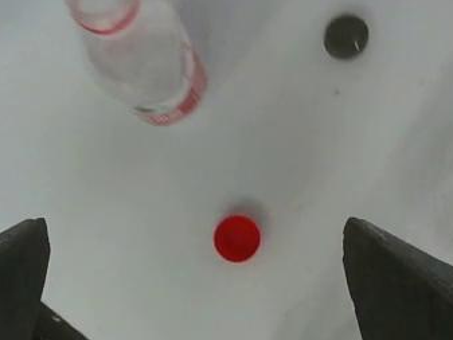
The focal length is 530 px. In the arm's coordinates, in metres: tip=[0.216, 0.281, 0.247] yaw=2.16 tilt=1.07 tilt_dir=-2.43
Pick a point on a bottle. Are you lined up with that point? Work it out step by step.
Bottle: at (144, 61)
Where the gripper would land if it went straight down: (269, 251)
Gap right in the picture ≈ -0.049 m
Gap up in the picture ≈ 0.093 m
Picture right, in the arm's axes = (cos(yaw), sin(yaw)) = (cos(2.16), sin(2.16)) = (-0.556, 0.831)
Picture up, in the arm's axes = (-sin(yaw), cos(yaw)) = (-0.831, -0.556)
Move = gap right × picture right + gap up × picture up = -0.049 × (-0.556, 0.831) + 0.093 × (-0.831, -0.556) = (-0.050, -0.092) m
Target = tip + move = (0.216, 0.281) + (-0.050, -0.092) = (0.166, 0.189) m
Length of the move = √((-0.050)² + (-0.092)²) = 0.105 m
Lined up (within 0.02 m)? 0.105 ≥ 0.02, so no
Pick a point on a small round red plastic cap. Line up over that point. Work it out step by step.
Small round red plastic cap: at (237, 233)
Where the gripper would land if it went straight down: (269, 251)
Gap right in the picture ≈ -0.022 m
Gap up in the picture ≈ 0.012 m
Picture right, in the arm's axes = (cos(yaw), sin(yaw)) = (cos(2.16), sin(2.16)) = (-0.556, 0.831)
Picture up, in the arm's axes = (-sin(yaw), cos(yaw)) = (-0.831, -0.556)
Move = gap right × picture right + gap up × picture up = -0.022 × (-0.556, 0.831) + 0.012 × (-0.831, -0.556) = (0.002, -0.025) m
Target = tip + move = (0.216, 0.281) + (0.002, -0.025) = (0.218, 0.256) m
Length of the move = √(0.002² + (-0.025)²) = 0.025 m
Lined up before moving (within 0.02 m)? 0.025 ≥ 0.02, so no
